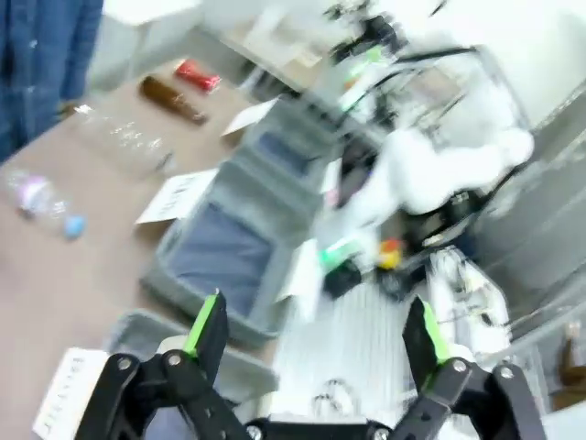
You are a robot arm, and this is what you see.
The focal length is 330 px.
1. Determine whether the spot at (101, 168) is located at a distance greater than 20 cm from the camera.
Yes.
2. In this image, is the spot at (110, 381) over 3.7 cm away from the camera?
Yes.
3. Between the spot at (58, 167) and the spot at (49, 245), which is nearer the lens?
Of the spot at (49, 245) and the spot at (58, 167), the lower depth value goes to the spot at (49, 245).
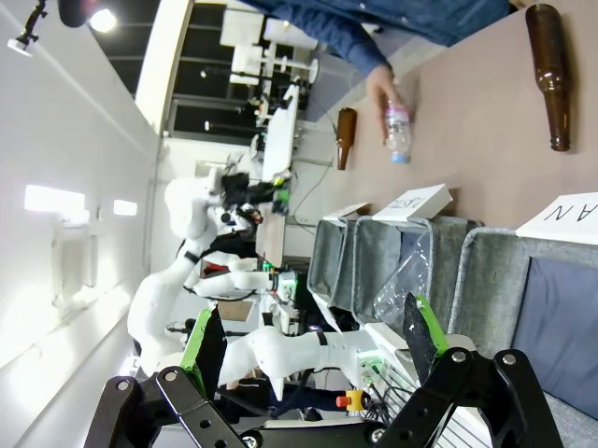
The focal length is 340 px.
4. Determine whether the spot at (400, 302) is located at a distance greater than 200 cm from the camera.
No.
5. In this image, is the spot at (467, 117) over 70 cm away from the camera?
No.
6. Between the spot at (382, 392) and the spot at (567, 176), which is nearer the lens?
Of the spot at (567, 176) and the spot at (382, 392), the lower depth value goes to the spot at (567, 176).
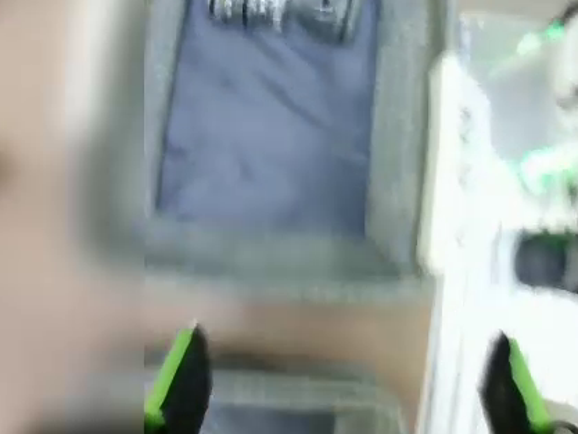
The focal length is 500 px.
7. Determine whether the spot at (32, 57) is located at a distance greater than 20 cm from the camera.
Yes.
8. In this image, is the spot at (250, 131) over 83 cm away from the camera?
No.
